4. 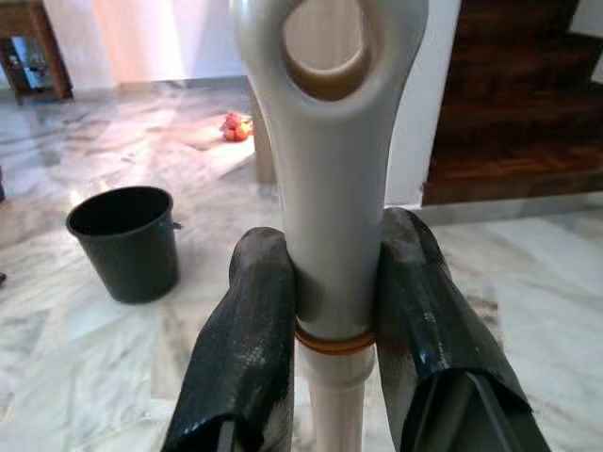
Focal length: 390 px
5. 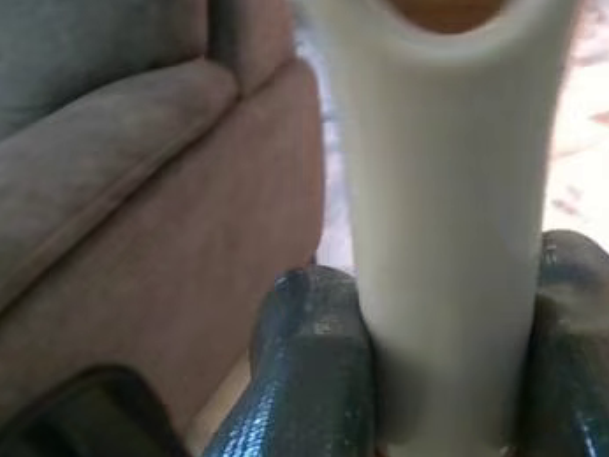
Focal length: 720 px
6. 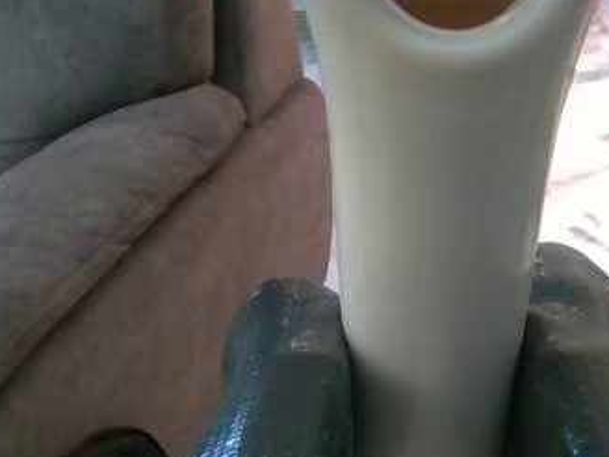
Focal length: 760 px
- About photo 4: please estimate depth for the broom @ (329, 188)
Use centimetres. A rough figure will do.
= 7
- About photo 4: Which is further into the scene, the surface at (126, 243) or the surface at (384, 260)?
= surface at (126, 243)
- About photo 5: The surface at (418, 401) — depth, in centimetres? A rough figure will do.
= 8
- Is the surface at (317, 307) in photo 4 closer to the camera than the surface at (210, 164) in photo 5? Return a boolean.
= true
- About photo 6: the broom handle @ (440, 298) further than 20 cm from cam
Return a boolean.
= false
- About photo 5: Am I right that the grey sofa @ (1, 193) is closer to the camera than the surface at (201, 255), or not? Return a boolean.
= true
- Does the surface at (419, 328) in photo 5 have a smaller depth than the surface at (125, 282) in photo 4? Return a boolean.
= true
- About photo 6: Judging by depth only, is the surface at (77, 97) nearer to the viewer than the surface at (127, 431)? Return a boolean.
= false
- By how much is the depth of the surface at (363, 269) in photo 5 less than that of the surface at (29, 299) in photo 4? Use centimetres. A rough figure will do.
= 108
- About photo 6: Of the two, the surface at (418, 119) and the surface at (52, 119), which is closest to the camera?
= surface at (418, 119)
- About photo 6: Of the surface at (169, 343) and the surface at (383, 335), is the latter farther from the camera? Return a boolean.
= false
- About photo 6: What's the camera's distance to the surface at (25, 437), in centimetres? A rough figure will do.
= 65
